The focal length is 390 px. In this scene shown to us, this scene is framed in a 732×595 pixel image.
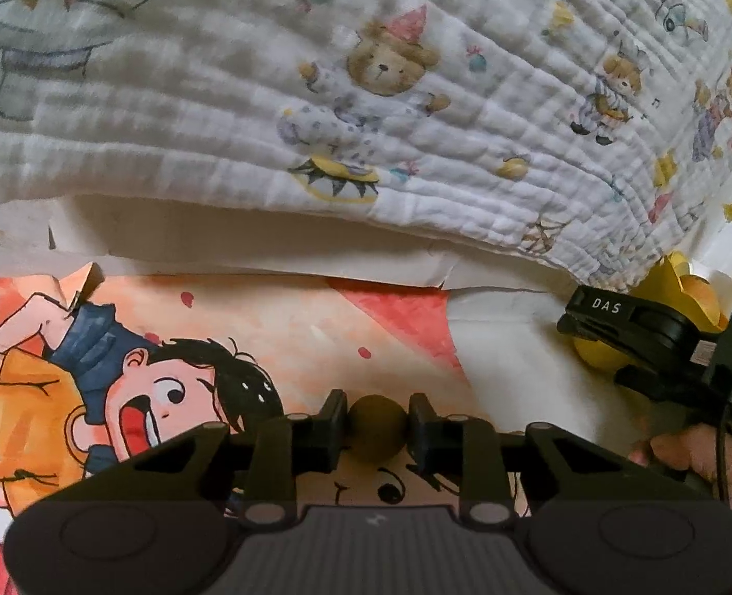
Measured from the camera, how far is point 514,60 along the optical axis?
12.2 cm

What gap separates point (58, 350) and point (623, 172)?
30.6 centimetres

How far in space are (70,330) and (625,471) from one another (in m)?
0.210

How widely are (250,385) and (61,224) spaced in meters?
0.107

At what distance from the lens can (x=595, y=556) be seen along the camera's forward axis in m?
0.040

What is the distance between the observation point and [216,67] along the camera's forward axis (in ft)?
0.264

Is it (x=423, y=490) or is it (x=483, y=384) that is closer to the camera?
(x=423, y=490)

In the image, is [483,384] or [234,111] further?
[483,384]

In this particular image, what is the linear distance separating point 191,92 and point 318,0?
45 millimetres

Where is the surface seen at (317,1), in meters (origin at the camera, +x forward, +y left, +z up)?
(0.084, 0.015, 0.085)

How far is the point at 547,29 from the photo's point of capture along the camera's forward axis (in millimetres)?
114

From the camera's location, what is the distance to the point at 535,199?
174mm

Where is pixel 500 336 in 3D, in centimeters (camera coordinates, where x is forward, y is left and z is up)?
(25.5, -9.4, -2.7)

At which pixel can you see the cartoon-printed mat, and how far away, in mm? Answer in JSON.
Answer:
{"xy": [282, 333], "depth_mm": 185}

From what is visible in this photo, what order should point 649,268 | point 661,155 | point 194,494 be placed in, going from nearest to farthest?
point 194,494 → point 661,155 → point 649,268

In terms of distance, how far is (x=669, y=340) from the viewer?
0.452 feet

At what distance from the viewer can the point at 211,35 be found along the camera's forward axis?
2.91 inches

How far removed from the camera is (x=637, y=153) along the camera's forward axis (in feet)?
0.550
